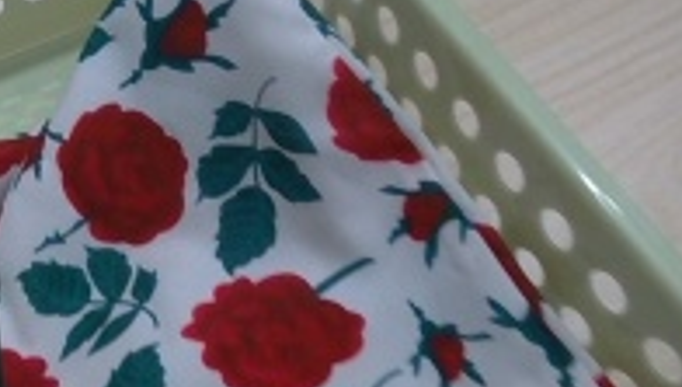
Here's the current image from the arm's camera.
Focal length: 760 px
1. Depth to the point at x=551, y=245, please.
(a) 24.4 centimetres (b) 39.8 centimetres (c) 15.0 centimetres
c
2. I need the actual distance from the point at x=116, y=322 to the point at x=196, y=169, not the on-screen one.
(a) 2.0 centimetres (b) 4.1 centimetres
b
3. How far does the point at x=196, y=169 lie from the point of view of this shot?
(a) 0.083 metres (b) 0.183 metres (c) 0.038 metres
b
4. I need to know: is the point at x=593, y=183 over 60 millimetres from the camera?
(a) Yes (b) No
a
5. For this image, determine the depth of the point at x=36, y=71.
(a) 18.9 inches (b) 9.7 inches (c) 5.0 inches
b
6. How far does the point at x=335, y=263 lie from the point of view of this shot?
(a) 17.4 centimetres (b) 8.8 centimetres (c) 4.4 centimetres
a
